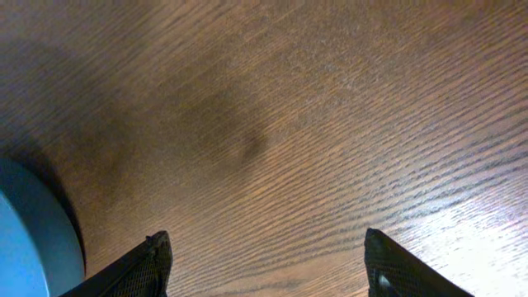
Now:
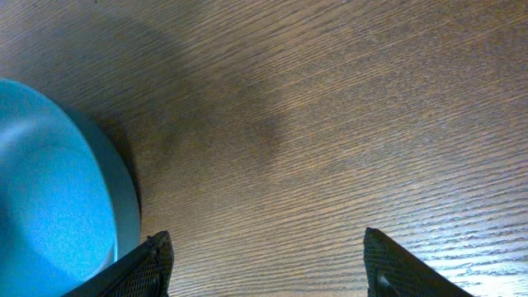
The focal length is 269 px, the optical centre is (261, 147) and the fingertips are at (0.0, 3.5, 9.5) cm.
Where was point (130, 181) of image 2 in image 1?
[66, 220]
